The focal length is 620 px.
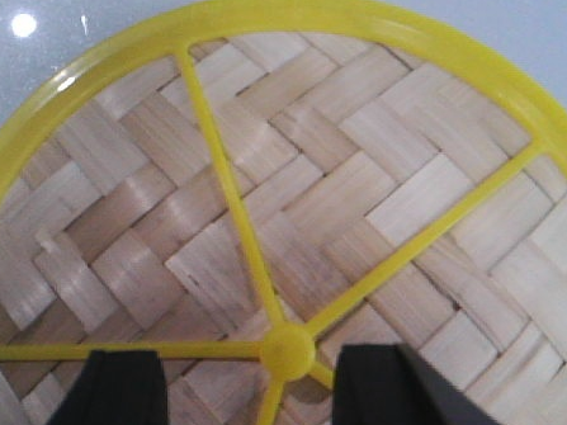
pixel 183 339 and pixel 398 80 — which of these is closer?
pixel 183 339

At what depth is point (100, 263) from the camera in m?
0.171

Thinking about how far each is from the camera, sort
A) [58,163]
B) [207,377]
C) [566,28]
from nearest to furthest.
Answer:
[207,377], [58,163], [566,28]

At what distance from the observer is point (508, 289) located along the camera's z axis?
0.579ft

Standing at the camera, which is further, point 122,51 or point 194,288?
point 122,51

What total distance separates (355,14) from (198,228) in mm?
85

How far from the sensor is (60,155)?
18.3cm

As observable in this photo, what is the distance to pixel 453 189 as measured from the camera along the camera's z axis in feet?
0.590

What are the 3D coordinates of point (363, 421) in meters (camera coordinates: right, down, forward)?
(0.012, 0.031, 0.092)

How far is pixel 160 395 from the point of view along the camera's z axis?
10.5 cm

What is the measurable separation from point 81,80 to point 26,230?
0.162 ft

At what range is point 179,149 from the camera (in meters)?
0.179

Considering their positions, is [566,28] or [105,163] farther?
[566,28]

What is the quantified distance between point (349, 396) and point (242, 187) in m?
0.084

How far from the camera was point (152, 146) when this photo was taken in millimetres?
180

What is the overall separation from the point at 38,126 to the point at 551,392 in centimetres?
16.6

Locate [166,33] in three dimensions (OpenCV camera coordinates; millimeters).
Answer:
(-36, -56, 194)

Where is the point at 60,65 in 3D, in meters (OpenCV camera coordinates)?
(-0.076, -0.050, 0.210)

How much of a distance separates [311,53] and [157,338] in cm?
9.6

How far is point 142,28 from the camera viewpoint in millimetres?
195

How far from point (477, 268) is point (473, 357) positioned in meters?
0.024

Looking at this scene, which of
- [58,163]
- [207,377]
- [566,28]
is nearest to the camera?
[207,377]

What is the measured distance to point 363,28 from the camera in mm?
197
